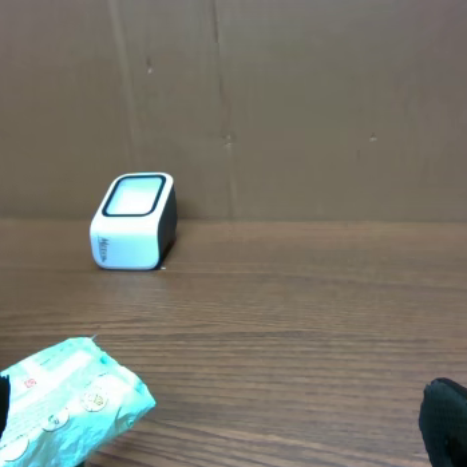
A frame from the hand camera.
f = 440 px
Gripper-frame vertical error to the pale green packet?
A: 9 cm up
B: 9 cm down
B
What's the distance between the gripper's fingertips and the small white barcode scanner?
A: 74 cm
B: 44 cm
B
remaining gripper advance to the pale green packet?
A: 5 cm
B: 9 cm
B
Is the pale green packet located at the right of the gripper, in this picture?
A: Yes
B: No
B
